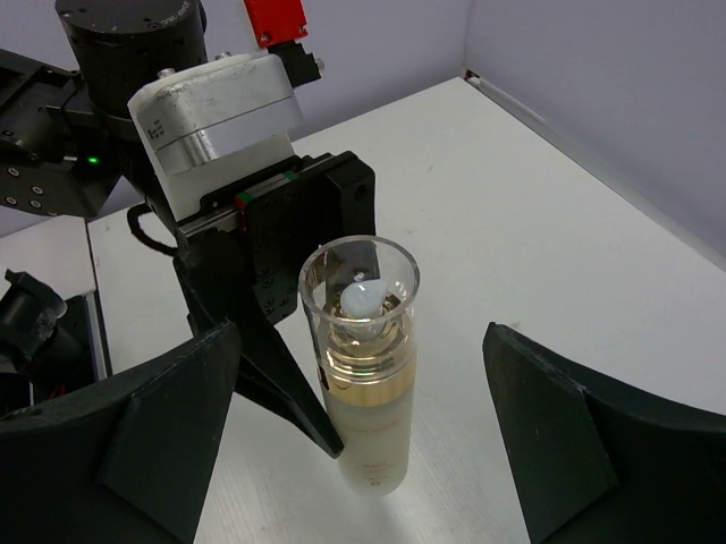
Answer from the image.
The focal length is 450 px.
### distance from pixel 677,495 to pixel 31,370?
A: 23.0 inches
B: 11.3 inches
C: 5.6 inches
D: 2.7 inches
A

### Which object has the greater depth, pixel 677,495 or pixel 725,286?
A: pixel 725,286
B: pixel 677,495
A

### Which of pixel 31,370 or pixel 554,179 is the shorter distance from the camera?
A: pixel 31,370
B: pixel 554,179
A

